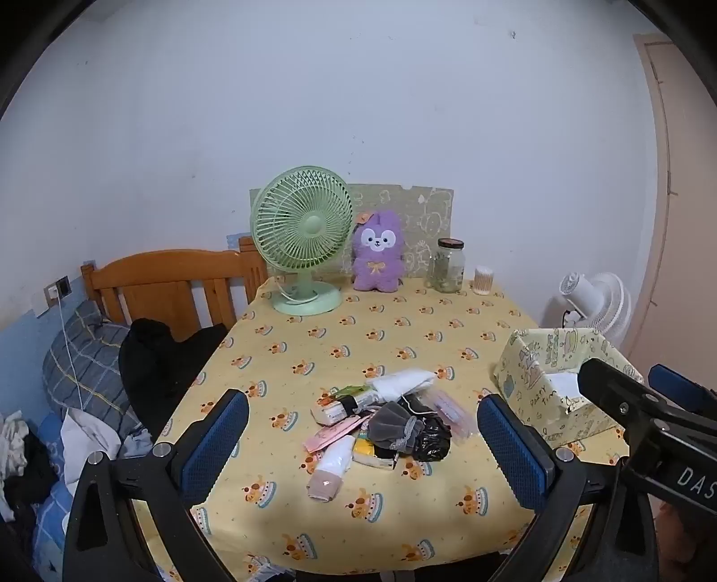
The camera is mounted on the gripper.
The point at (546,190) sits 695 millimeters from the camera.
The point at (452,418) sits 330 millimeters from the camera.
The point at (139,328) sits 659 millimeters from the camera.
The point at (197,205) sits 722 millimeters from the camera.
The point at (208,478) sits 68 millimeters from the camera.
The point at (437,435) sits 291 millimeters from the camera.
